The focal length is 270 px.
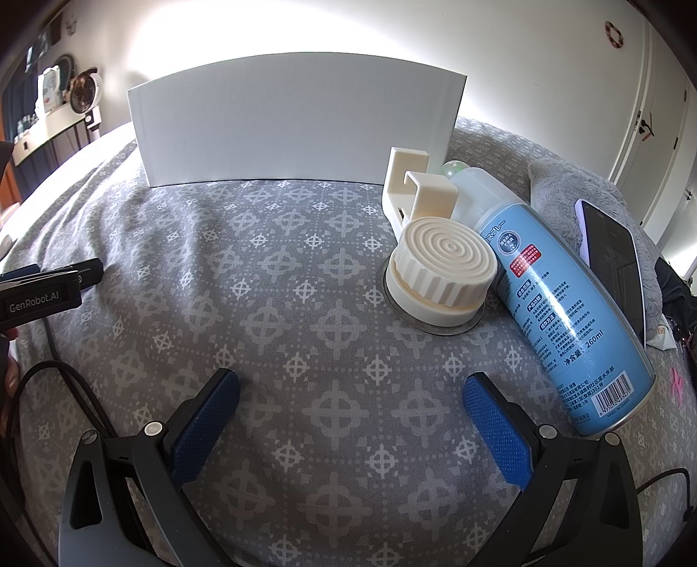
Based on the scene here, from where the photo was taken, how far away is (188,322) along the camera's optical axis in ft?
0.344

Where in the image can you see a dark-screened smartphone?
(614,257)

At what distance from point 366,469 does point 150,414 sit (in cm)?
8.7

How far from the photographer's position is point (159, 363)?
0.091 metres

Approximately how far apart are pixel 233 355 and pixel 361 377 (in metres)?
0.052

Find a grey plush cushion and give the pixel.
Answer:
(580,192)

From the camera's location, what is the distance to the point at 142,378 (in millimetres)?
85

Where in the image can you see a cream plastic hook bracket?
(414, 188)

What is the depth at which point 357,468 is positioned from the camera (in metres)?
0.079

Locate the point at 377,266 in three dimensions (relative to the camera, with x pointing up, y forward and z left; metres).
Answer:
(0.012, 0.138, -0.015)

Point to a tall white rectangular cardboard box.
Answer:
(296,131)

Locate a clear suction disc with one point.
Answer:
[440,271]

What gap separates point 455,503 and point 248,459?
7.8 cm

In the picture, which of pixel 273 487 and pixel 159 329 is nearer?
pixel 273 487

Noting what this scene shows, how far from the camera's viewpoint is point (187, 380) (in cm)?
8.9

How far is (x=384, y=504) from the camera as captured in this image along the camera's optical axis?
0.070m

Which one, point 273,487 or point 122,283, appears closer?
point 273,487

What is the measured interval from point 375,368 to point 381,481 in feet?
0.148

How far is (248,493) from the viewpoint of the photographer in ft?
0.222

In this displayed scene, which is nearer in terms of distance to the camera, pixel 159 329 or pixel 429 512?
pixel 429 512

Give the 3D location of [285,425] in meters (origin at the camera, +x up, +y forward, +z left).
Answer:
(-0.049, 0.086, 0.023)

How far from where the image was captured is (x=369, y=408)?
0.093m
